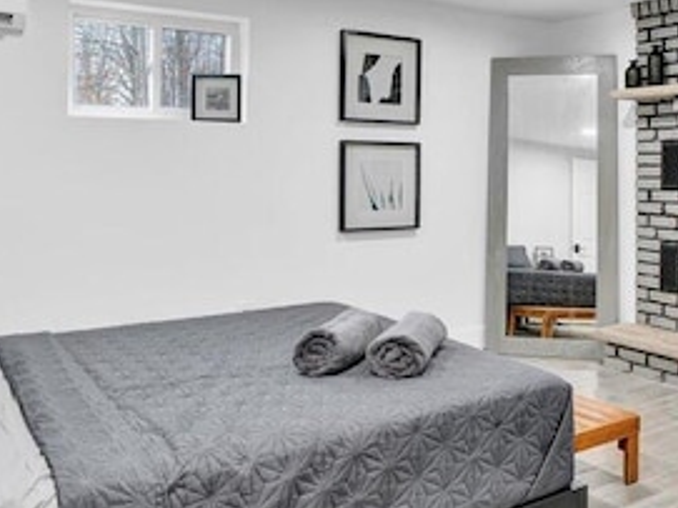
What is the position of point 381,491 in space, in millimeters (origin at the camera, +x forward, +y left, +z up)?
(2213, -131, -634)

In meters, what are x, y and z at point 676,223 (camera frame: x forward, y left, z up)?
(4.59, -2.10, 0.18)

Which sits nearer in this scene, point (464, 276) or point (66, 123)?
point (66, 123)

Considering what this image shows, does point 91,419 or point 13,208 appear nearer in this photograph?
point 91,419

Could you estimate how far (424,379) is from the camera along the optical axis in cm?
258

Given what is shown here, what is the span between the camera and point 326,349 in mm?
2700

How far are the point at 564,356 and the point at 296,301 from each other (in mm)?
1832

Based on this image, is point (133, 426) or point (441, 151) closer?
point (133, 426)

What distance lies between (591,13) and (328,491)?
414 centimetres

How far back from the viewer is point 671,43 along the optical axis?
4.50 metres

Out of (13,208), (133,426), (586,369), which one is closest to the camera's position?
(133,426)

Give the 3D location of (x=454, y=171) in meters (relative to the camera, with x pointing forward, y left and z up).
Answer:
(5.23, -0.79, 0.56)

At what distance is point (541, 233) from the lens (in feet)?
17.1

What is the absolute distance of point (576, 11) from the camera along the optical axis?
16.6ft

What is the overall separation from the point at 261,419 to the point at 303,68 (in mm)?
2835

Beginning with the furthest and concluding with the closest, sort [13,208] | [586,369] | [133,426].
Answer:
[586,369] → [13,208] → [133,426]

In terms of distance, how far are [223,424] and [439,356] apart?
882mm

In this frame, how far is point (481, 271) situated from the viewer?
214 inches

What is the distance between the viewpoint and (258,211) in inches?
182

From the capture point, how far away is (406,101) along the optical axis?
16.3 ft

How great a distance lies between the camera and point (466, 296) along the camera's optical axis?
5.40m

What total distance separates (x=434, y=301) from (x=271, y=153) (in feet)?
4.93

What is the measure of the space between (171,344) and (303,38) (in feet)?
7.05
